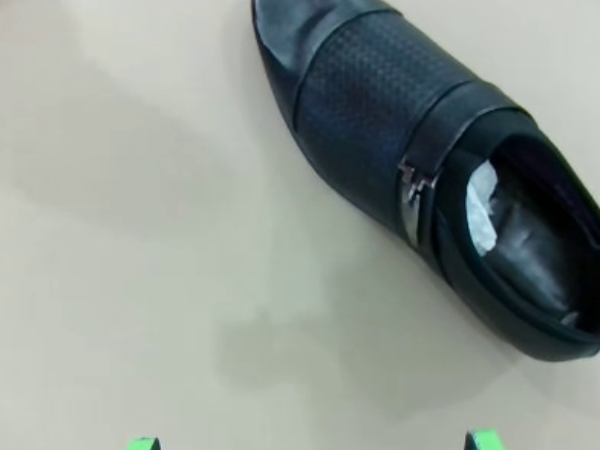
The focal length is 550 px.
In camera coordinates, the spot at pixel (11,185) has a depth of 0.321 m.
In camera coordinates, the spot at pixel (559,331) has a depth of 0.230 m.
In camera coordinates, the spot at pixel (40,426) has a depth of 0.308 m.
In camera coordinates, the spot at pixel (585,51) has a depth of 0.330 m.
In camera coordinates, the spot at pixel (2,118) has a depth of 0.325 m.
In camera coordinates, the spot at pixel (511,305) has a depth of 0.240 m.
